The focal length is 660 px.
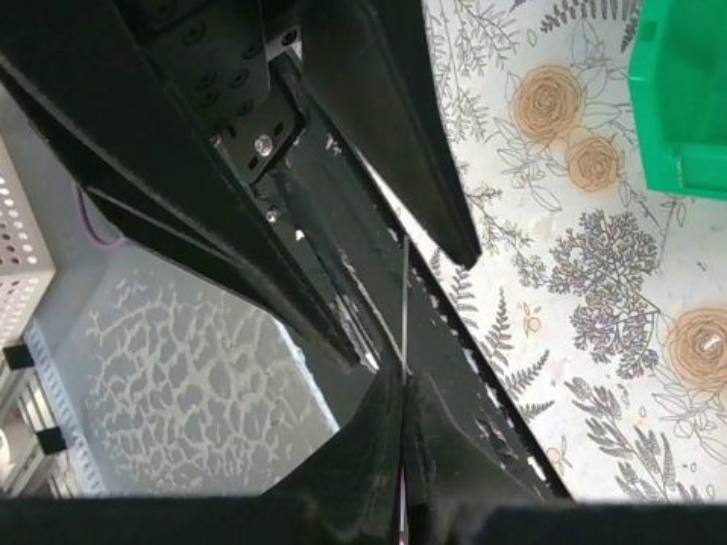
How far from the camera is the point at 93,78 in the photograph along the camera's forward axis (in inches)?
4.62

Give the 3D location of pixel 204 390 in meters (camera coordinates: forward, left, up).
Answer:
(0.552, 0.131, -0.099)

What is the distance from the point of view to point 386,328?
421mm

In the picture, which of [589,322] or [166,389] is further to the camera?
[166,389]

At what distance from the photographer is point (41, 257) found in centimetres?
70.0

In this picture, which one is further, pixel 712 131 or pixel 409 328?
pixel 409 328

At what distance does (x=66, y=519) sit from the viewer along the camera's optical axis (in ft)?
0.11

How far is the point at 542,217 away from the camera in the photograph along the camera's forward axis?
34.5 centimetres

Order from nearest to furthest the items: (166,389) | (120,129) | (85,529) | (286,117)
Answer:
(85,529)
(120,129)
(286,117)
(166,389)

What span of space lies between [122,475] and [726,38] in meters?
0.63

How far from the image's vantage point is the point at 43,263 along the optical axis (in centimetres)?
69.7

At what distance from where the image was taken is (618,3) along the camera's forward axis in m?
0.31

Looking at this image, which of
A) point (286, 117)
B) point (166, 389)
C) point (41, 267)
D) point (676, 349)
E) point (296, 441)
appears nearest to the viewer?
point (676, 349)

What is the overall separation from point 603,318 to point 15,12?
29.1 cm

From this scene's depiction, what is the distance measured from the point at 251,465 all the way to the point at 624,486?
0.979 ft

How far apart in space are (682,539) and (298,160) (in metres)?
0.44

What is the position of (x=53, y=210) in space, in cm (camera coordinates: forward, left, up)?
(69.7, 31.6, 6.3)

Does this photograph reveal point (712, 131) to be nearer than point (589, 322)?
Yes

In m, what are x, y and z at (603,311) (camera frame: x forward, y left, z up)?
(0.327, -0.123, -0.020)

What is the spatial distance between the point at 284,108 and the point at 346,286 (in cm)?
12.8

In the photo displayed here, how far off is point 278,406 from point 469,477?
0.42 m

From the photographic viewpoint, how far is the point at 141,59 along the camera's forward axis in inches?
4.79

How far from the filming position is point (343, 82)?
0.543 feet
